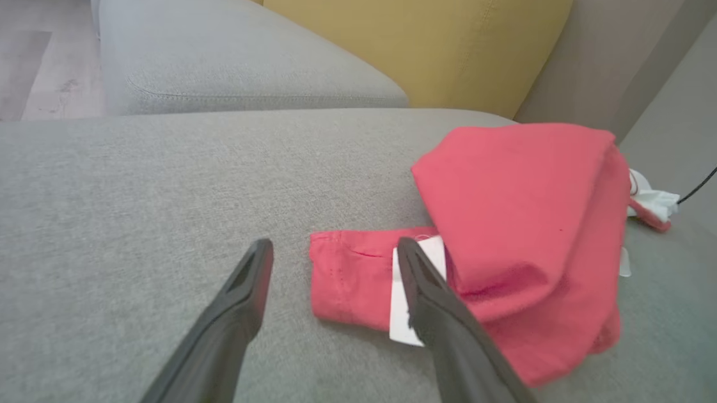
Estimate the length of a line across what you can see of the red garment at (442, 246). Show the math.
True span ≈ 16.4 cm
Opposite edges: (311, 237), (619, 259)
Span in pixels = √((619 - 311)² + (259 - 237)²) = 309 px
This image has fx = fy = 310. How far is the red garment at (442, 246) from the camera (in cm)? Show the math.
Distance = focal length × true span / span in pixels = 310 × 16.4 / 309 = 16.5 cm
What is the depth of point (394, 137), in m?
0.326
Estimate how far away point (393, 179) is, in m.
0.251
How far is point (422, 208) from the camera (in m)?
0.227
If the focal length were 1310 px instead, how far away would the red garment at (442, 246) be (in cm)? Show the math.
Distance = focal length × true span / span in pixels = 1310 × 16.4 / 309 = 69.5 cm
